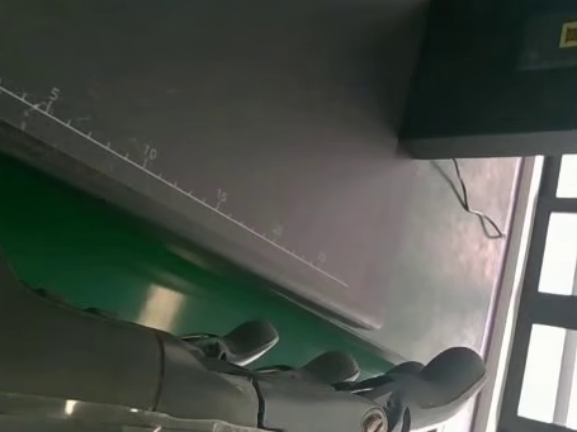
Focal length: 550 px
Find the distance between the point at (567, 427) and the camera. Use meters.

1.858 m.

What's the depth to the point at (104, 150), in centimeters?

23.1 cm.

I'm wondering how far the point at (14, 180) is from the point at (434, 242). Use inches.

15.0 in.

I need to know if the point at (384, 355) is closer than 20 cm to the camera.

No.

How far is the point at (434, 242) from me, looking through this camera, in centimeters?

51.3 cm.

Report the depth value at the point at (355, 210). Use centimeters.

36.6 cm.

